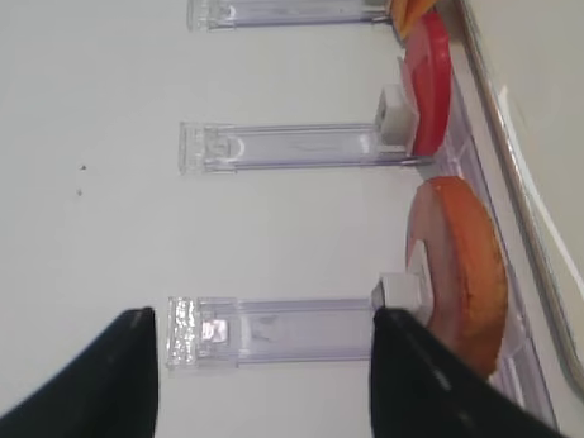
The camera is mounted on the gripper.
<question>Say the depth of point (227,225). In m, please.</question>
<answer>Approximately 0.356 m.</answer>
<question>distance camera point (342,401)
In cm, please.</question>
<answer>30.4 cm.</answer>
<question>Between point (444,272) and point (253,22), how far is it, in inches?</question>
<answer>It's about 10.6 in.</answer>
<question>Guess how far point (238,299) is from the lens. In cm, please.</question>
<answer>Somewhere near 33.2 cm.</answer>
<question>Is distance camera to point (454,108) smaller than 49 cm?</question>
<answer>Yes.</answer>
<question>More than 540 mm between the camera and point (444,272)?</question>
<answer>No.</answer>
